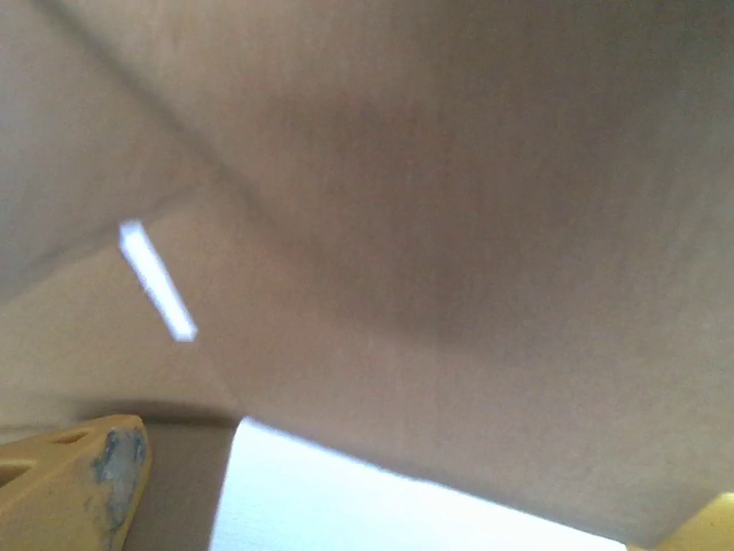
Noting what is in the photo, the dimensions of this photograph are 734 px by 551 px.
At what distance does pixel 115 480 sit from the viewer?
85 mm

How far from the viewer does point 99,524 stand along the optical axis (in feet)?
0.262

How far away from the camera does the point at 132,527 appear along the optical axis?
0.092 meters

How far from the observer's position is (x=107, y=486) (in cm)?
8.2

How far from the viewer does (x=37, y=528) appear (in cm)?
6.6

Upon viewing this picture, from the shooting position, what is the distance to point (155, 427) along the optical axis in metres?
0.103

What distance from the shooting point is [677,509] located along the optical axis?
0.238ft

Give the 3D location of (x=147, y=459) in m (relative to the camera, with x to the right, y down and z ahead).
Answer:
(-0.047, 0.039, 0.095)

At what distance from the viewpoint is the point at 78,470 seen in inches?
2.94

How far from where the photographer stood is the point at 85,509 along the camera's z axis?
0.251 ft
